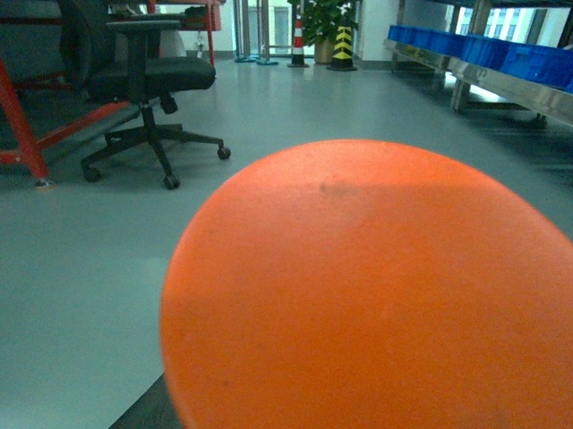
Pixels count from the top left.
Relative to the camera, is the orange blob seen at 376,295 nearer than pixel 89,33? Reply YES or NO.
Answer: YES
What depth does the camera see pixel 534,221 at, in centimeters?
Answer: 8.9 centimeters
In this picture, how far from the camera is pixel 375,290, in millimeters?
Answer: 72 millimeters
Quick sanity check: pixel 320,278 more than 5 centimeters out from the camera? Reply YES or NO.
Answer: YES
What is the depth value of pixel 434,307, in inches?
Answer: 2.8 inches
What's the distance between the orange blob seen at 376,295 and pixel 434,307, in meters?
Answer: 0.011 meters
